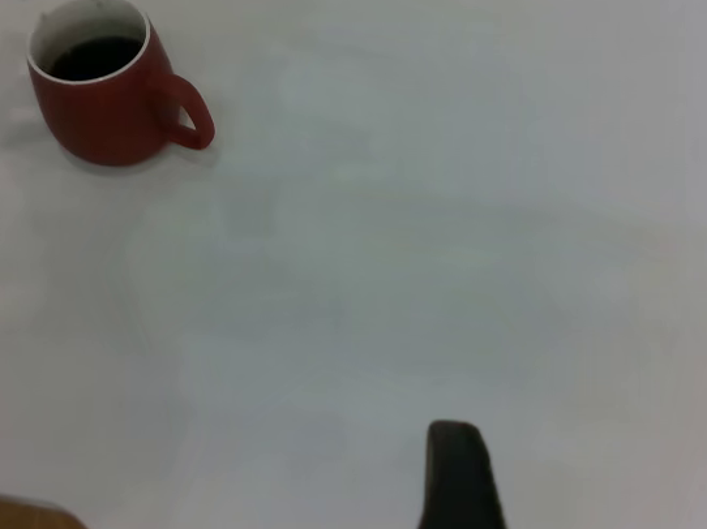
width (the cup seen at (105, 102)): 3.7in
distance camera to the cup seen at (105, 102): 20.1in
